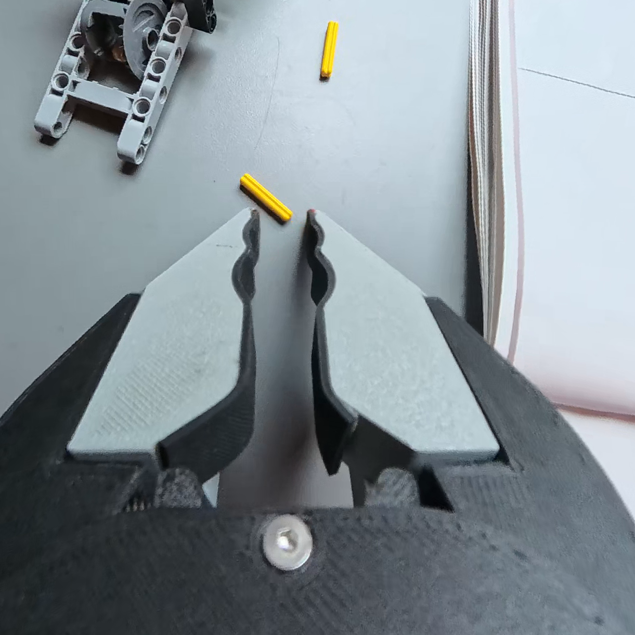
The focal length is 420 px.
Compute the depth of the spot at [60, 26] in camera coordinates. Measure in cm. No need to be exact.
About 14 cm.
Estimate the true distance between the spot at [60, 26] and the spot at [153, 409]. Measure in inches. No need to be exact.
About 7 in.
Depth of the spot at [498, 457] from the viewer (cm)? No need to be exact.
About 7 cm.
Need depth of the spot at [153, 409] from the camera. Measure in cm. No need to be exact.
About 7 cm.
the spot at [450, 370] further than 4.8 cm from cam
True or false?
True.
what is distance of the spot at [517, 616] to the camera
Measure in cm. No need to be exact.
About 5 cm.
